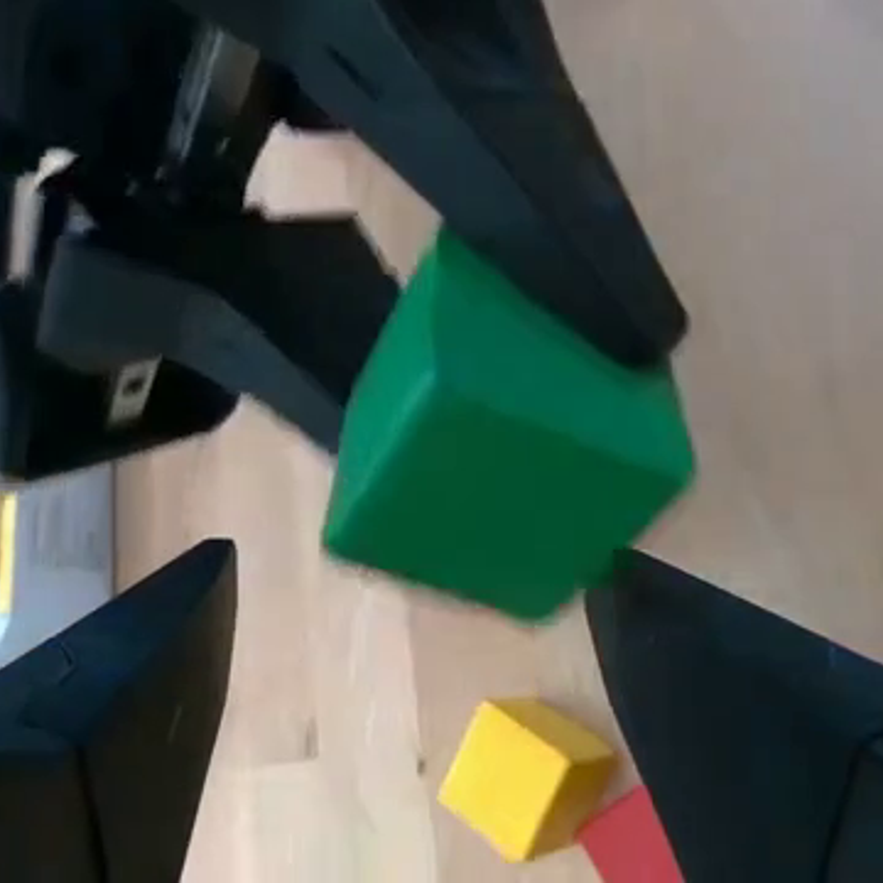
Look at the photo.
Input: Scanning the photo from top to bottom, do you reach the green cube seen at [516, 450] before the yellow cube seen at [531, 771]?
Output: yes
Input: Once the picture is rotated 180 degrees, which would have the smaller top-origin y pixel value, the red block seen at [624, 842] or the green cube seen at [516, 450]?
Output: the red block
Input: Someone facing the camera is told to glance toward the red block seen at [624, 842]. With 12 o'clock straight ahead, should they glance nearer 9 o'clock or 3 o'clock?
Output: 9 o'clock
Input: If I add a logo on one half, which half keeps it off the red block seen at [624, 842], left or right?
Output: left
